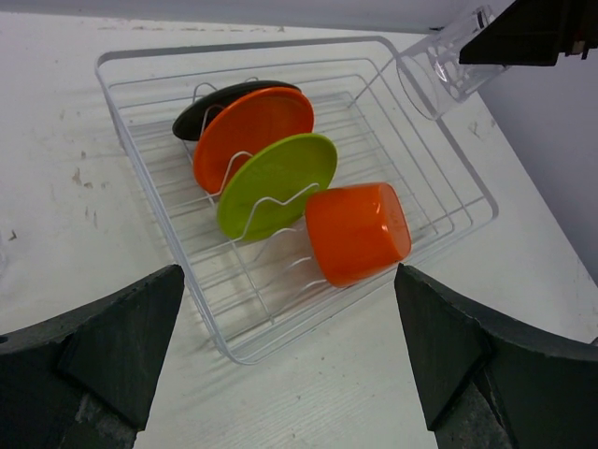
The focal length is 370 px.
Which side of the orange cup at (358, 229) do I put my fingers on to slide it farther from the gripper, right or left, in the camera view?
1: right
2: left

2

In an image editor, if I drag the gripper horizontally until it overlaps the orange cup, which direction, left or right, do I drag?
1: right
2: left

1

